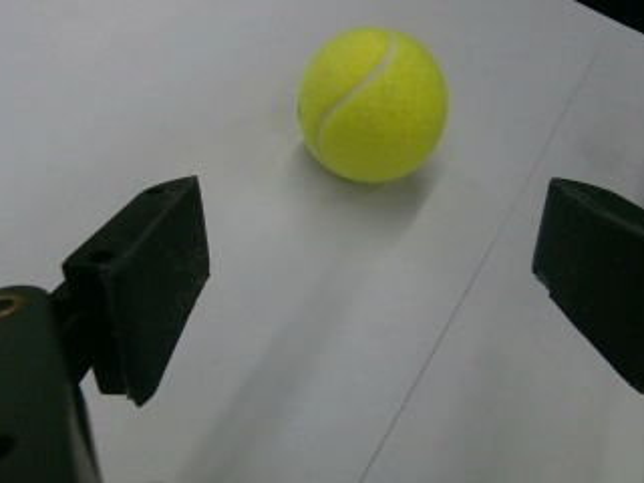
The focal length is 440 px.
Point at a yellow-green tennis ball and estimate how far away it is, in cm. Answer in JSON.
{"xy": [371, 91], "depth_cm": 16.9}
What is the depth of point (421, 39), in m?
0.292
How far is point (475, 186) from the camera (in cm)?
23.3
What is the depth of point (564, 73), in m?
0.302
